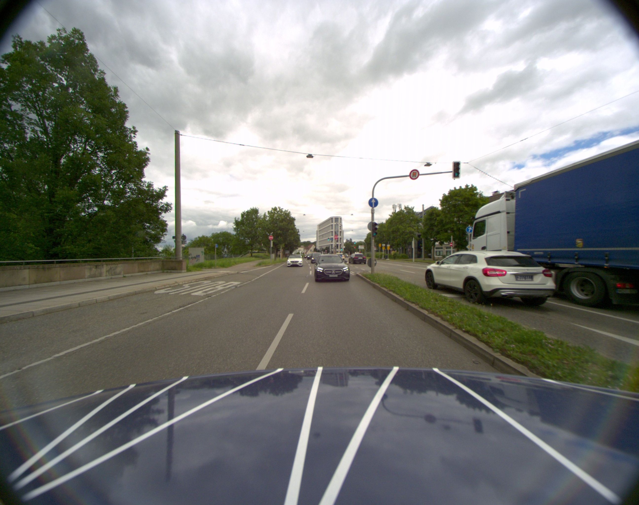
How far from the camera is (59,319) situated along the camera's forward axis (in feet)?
19.5

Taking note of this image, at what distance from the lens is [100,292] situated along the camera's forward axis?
8.80 meters

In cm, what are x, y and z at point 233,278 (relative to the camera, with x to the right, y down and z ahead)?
(-588, 159, 1508)

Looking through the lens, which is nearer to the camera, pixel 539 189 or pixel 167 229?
pixel 539 189

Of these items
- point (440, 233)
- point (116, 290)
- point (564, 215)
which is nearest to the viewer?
point (564, 215)

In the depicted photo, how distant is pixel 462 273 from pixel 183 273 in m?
16.6

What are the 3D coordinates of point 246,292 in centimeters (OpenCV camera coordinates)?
(-337, 167, 1012)

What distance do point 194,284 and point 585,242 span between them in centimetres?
1530

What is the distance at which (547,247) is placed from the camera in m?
7.14

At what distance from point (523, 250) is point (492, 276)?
384cm

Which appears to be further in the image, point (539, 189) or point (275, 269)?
point (275, 269)

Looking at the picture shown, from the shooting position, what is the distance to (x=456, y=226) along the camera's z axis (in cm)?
3158

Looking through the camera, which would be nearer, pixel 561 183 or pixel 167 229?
pixel 561 183

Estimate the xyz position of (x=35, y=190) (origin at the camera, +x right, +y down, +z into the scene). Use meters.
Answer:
(-16.71, -3.75, 13.15)

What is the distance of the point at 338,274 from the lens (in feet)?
42.4

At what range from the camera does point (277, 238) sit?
119ft

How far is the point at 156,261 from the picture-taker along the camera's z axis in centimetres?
1534

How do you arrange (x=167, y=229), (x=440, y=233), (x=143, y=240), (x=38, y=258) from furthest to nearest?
1. (x=167, y=229)
2. (x=440, y=233)
3. (x=143, y=240)
4. (x=38, y=258)

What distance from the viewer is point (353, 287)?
1107cm

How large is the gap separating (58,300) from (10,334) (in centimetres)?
314

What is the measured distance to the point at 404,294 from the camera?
776 cm

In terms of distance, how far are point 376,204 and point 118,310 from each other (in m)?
12.3

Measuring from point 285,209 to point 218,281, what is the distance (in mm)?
25908
